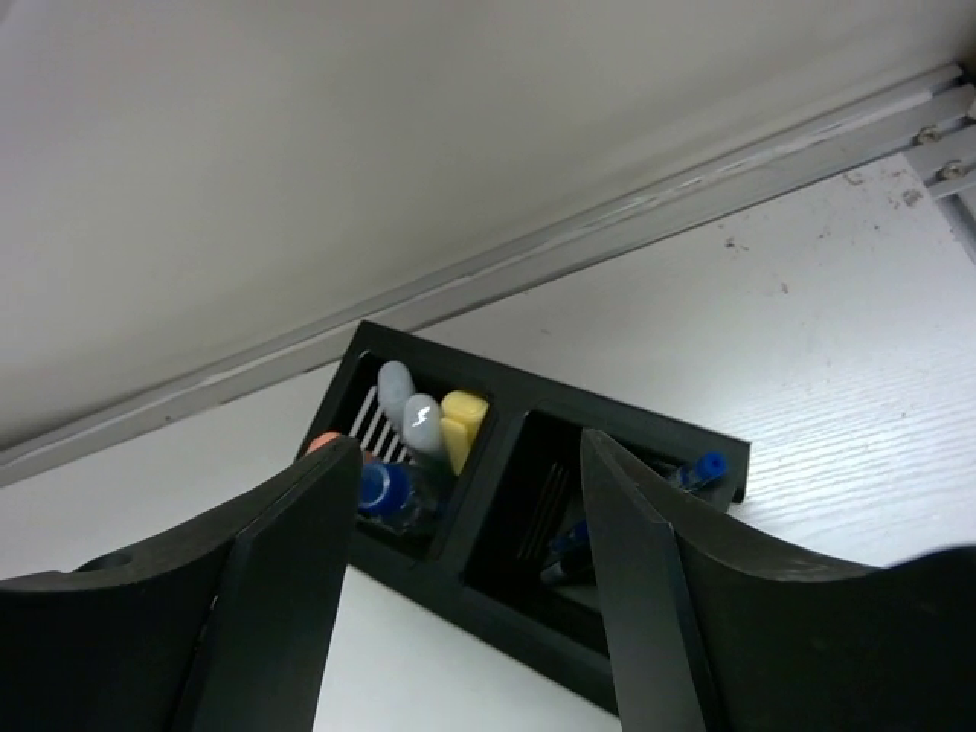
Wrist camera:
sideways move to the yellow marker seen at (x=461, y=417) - Left 7 mm.
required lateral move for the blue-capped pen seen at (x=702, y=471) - Right.
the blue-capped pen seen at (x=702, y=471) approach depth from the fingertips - 24 mm.
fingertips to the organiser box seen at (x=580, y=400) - 103 mm.
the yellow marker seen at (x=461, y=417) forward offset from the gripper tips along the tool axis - 71 mm.
